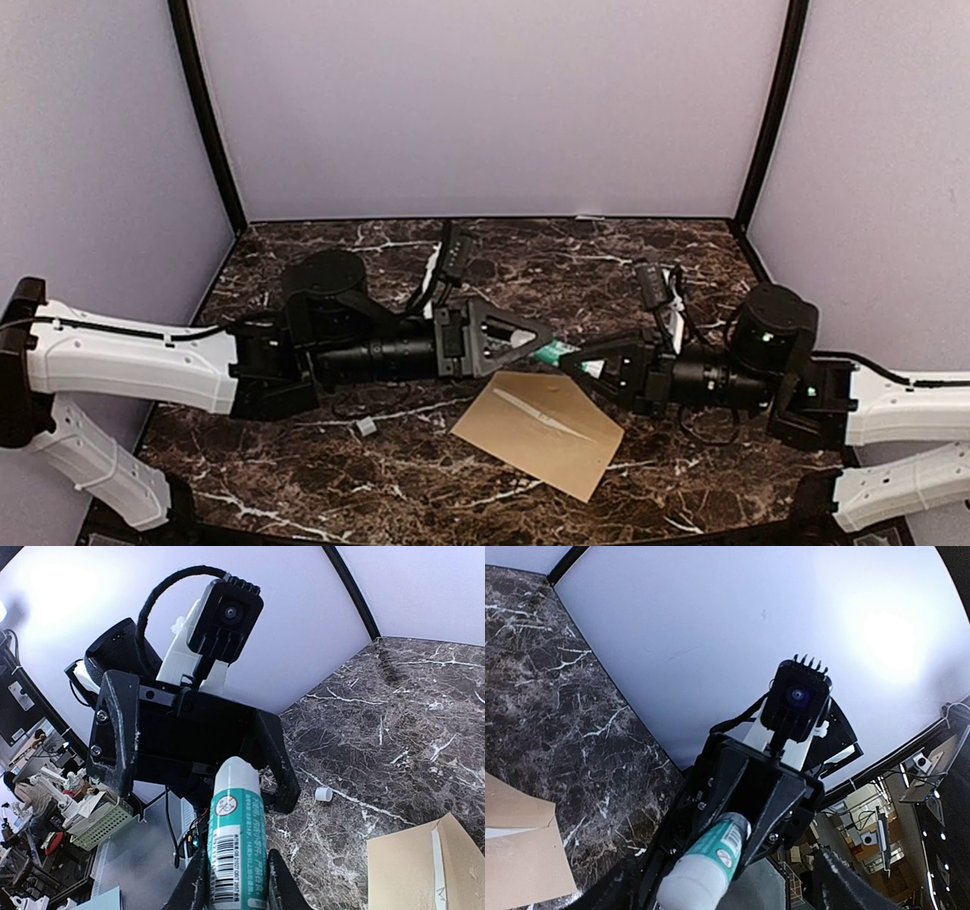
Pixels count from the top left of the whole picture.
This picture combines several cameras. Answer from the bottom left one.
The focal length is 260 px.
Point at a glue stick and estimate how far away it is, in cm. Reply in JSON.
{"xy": [236, 843], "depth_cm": 8.4}
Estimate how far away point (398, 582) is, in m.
0.555
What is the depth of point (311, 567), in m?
0.707
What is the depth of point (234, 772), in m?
0.112
